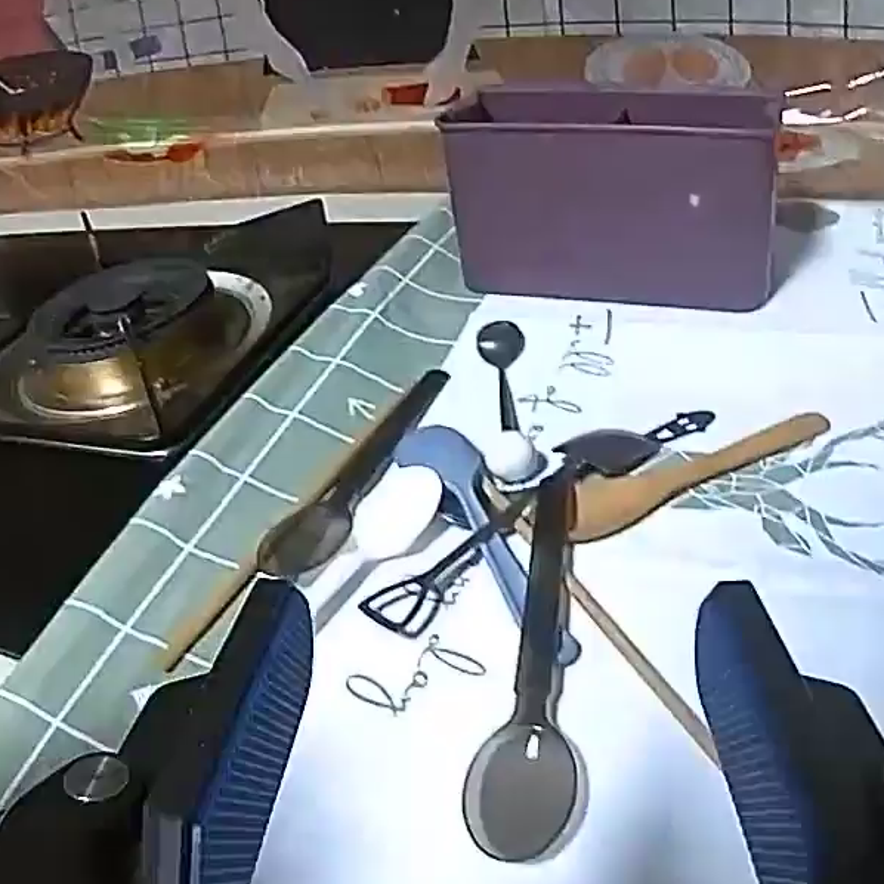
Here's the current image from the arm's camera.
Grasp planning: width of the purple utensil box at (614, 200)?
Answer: Something like 0.184 m.
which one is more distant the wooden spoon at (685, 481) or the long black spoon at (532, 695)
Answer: Probably the wooden spoon.
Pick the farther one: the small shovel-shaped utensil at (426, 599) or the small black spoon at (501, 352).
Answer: The small black spoon is deeper.
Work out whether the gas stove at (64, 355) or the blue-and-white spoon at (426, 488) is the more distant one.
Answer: The farther one is the gas stove.
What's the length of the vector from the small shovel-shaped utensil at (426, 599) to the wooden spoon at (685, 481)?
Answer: Around 0.118 m.
